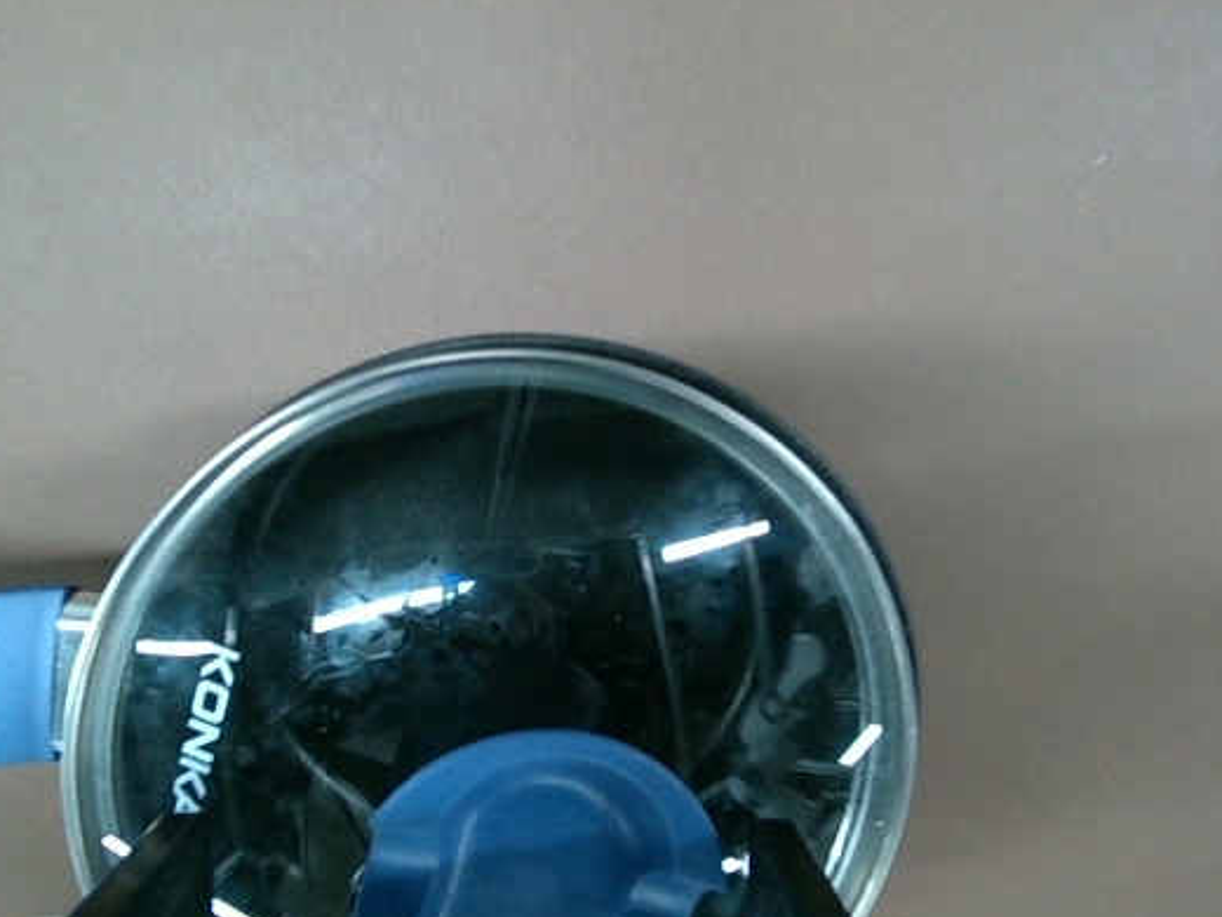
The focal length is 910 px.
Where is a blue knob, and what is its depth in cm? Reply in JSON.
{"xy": [534, 892], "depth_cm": 14.0}
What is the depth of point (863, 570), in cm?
18.5
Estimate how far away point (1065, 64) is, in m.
0.26
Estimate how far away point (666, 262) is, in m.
0.26
